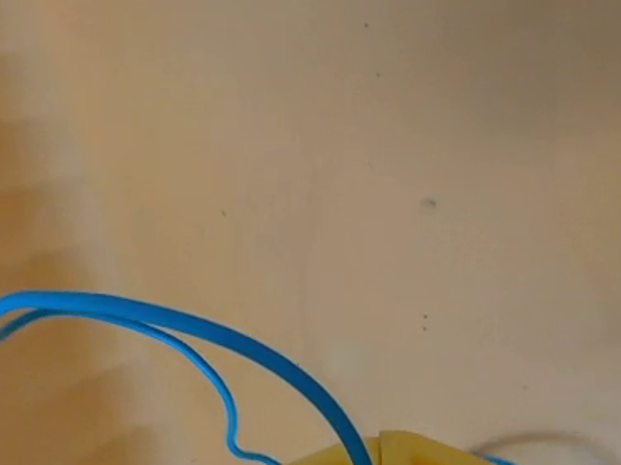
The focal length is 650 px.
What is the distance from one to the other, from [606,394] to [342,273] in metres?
0.067

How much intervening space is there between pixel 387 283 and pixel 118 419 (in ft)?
0.372

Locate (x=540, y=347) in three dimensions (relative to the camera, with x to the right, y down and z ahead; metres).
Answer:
(0.050, 0.025, 0.136)

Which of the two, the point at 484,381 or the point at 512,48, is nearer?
the point at 512,48

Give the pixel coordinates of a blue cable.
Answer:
(171, 321)

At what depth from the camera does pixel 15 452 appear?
0.202 meters

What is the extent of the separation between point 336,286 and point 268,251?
2.3cm

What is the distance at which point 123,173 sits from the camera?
0.202 metres

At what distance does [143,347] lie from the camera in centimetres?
21.7

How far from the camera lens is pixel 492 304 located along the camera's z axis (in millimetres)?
140

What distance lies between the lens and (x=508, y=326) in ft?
0.458

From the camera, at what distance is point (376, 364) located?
0.165 meters

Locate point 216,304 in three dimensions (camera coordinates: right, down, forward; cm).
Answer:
(-2.7, 2.1, 19.4)

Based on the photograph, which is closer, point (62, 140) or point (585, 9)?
point (585, 9)

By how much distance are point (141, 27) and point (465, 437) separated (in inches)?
5.40

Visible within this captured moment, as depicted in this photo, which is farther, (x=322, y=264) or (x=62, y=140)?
(x=62, y=140)

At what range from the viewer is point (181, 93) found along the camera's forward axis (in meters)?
0.179

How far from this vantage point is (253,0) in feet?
0.514
